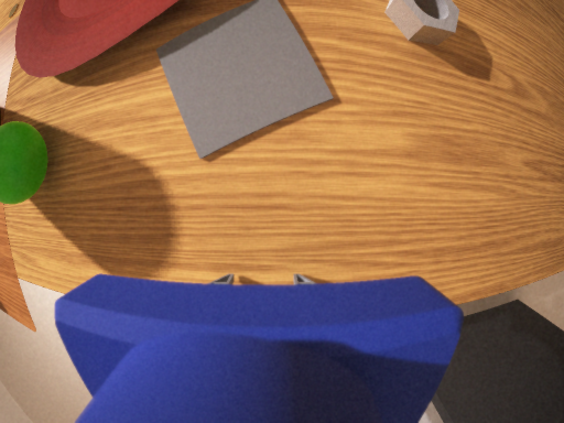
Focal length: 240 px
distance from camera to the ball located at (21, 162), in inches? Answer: 3 in
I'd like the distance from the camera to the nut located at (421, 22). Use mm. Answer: 86 mm
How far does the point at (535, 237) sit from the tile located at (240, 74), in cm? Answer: 25 cm
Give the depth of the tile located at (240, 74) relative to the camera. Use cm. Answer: 11 cm
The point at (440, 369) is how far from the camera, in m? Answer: 0.04 m
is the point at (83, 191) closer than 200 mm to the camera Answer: yes
